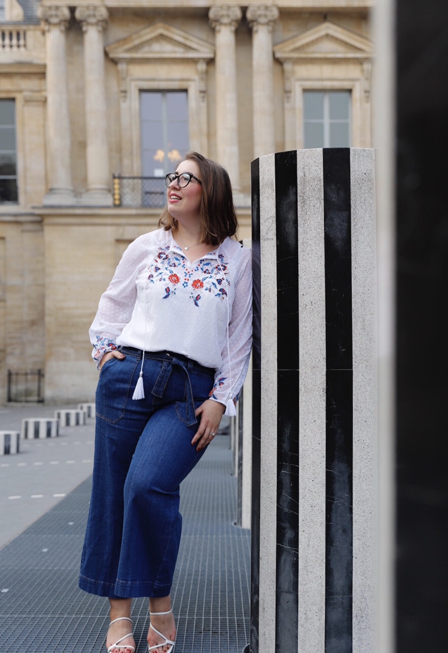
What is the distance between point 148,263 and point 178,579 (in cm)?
165

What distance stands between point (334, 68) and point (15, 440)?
1781cm

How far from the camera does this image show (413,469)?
618 millimetres

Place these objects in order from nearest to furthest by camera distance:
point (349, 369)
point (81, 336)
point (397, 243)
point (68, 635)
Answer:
point (397, 243)
point (349, 369)
point (68, 635)
point (81, 336)

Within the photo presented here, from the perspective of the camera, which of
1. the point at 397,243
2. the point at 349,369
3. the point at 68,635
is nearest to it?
the point at 397,243

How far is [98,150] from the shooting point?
920 inches

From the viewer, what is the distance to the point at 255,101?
23988 millimetres

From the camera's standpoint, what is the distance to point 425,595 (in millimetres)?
628

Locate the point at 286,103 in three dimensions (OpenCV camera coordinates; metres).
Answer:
(1.76, -6.28, 24.67)

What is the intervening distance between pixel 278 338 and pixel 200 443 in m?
0.48

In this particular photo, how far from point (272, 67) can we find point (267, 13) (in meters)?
1.41

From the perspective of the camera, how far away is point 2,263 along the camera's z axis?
24.9 metres

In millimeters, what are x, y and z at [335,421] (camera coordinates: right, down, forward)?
(333, 283, 2633)

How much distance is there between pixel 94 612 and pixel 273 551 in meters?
1.16

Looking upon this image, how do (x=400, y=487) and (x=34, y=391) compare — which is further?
(x=34, y=391)

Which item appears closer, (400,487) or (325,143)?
(400,487)

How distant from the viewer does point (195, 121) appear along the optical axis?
24397mm

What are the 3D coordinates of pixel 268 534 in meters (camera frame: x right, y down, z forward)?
(0.14, 0.63, 2.68)

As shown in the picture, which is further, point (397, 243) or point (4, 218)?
point (4, 218)

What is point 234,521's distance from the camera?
5.43 metres

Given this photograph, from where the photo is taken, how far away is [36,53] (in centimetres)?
2512

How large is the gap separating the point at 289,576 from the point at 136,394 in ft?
2.44

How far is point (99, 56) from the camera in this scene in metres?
23.5
